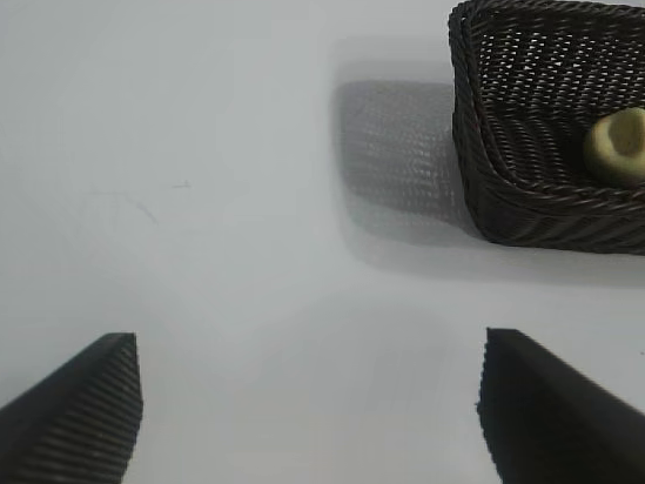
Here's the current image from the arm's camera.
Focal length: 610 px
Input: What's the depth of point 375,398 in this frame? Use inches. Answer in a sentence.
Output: The estimated depth of point 375,398 from the camera is 14.5 inches.
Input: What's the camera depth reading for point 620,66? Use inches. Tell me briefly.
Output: The image puts point 620,66 at a depth of 19.7 inches.
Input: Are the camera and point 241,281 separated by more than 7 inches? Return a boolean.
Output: true
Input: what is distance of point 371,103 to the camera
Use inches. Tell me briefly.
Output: Along the camera's viewing axis, point 371,103 is 20.8 inches out.
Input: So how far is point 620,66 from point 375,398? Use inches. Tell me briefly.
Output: The distance of point 620,66 from point 375,398 is about 13.6 inches.
